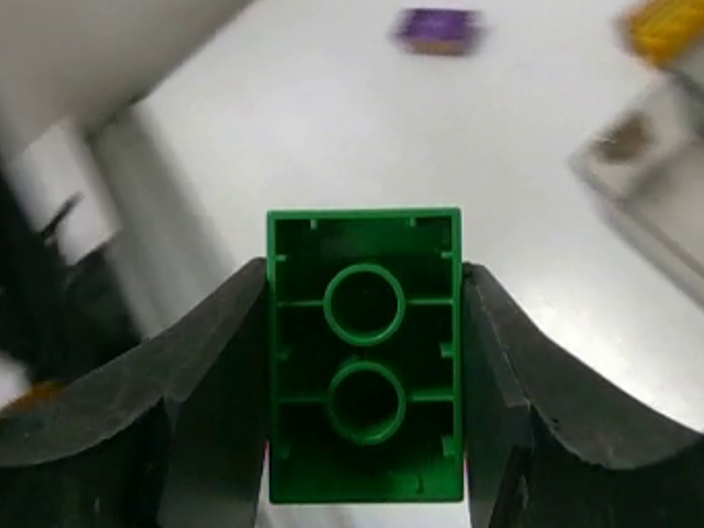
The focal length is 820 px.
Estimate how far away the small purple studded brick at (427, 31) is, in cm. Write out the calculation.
True size ≈ 6.3 cm
Edge pixels: (398, 31), (475, 31)
Size in pixels = 475 − 398 = 77 px
Depth = focal length × true size / size in pixels = 820 × 6.3 / 77 = 67.1 cm
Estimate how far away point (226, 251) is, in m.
0.64
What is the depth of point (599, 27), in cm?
59.2
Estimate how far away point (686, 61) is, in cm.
54.2
